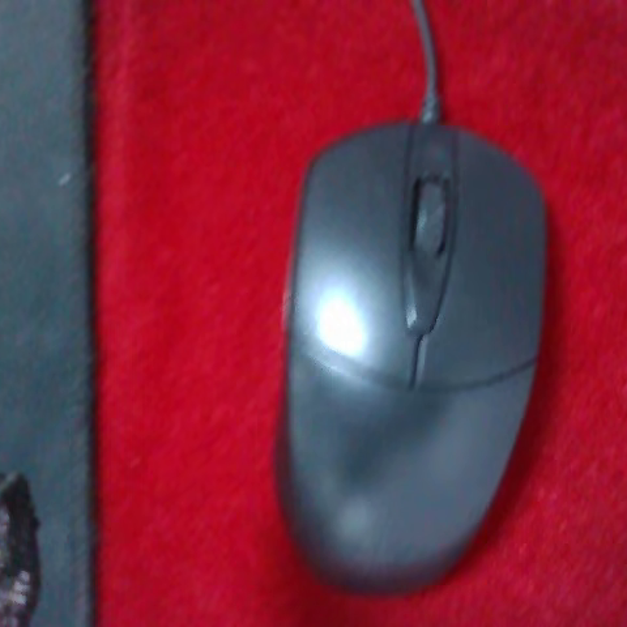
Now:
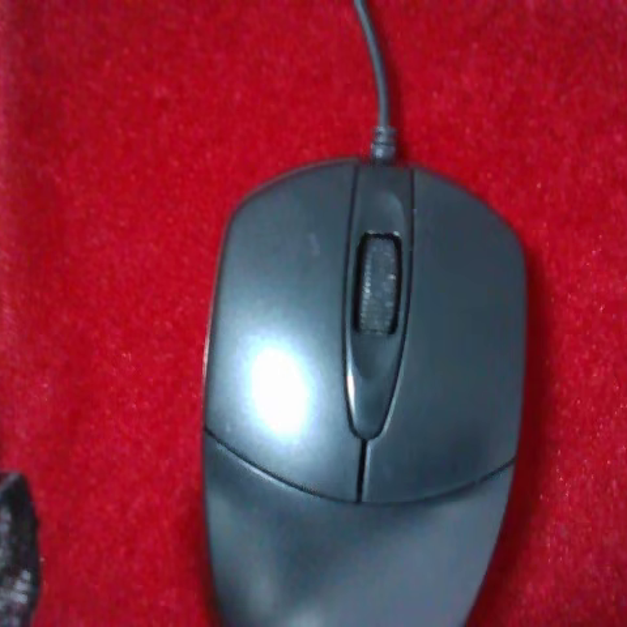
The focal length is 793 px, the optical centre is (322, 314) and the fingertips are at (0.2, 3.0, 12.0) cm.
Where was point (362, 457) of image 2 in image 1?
[416, 351]
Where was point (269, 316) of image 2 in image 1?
[343, 242]
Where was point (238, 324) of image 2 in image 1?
[317, 249]
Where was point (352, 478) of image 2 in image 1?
[407, 368]
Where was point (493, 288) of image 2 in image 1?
[519, 222]
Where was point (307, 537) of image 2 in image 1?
[368, 423]
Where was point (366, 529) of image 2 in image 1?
[416, 415]
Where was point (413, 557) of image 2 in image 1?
[451, 444]
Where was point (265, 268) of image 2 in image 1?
[340, 204]
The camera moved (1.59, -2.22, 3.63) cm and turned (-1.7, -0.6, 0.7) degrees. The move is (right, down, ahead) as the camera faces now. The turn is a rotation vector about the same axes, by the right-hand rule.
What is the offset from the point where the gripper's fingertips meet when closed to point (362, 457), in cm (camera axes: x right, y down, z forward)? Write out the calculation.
Match in image 1: (416, 351)
Lens distortion: small
Without the rotation = (416, 351) rotated by (1.7, 0.6, -0.7) degrees = (425, 326)
Disparity in y = 326 - 457 = -131 px
Pixels from centre = 326 - 314 = 12 px
Depth = (focal length · move down - pixels from centre · move ahead) / disparity = (793 · (-2.22) - 12 · 3.63) / (-131) = (-1760.46 - 43.56) / (-131) = -1804.02 / (-131) = 13.8 cm
Right of the camera = (x - centre x) · depth / focal length = (362 - 322) · 13.8 / 793 = 0.7 cm
Down from the camera = (y - centre y) · depth / focal length = (457 - 314) · 13.8 / 793 = 2.5 cm
From the fingertips = (right, down, depth) - fingertips = (0.7, 2.5, 13.8) - (0.2, 3.0, 12.0) = (0.5, -0.5, 1.8) cm
Between the fingers? no
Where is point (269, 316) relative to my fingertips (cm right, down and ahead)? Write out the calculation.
Match in image 1: (343, 242)
Lens distortion: small
Without the rotation = (343, 242) rotated by (1.7, 0.6, -0.7) degrees = (350, 218)
Disparity in y = 218 - 316 = -98 px
Pixels from centre = 218 - 314 = -96 px
Depth = (focal length · move down - pixels from centre · move ahead) / disparity = (793 · (-2.22) - (-96) · 3.63) / (-98) = (-1760.46 - (-348.48)) / (-98) = -1411.98 / (-98) = 14.4 cm
Right of the camera = (x - centre x) · depth / focal length = (269 - 322) · 14.4 / 793 = -1.0 cm
Down from the camera = (y - centre y) · depth / focal length = (316 - 314) · 14.4 / 793 = 0.0 cm
From the fingertips = (right, down, depth) - fingertips = (-1.0, 0.0, 14.4) - (0.2, 3.0, 12.0) = (-1.2, -3.0, 2.4) cm
Between the fingers? no
